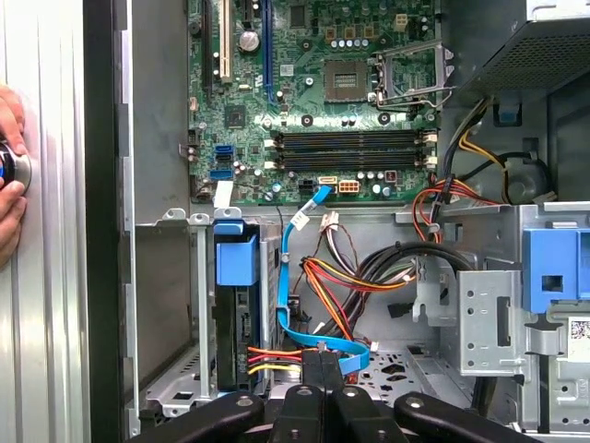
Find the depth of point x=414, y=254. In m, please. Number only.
0.311
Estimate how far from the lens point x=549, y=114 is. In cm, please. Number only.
35.1
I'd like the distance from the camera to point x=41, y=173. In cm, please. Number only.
40.6
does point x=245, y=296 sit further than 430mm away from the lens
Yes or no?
no
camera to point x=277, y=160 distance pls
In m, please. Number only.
0.349
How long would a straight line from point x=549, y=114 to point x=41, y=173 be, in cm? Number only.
53.9
